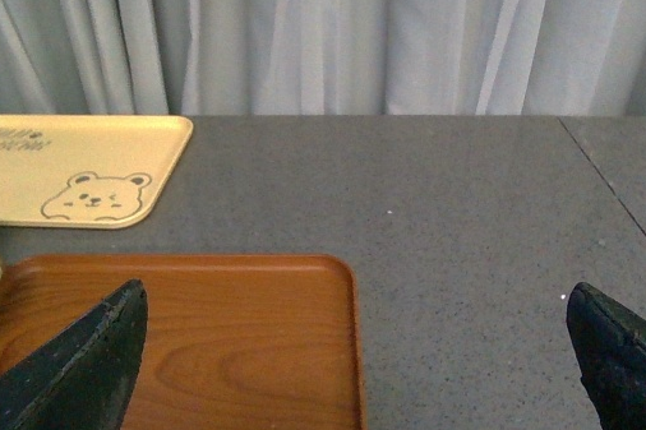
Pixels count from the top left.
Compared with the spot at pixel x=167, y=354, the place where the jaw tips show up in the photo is higher.
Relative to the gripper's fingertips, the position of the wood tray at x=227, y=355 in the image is lower.
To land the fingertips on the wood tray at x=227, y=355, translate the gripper 7 cm left, 23 cm down and 18 cm forward.
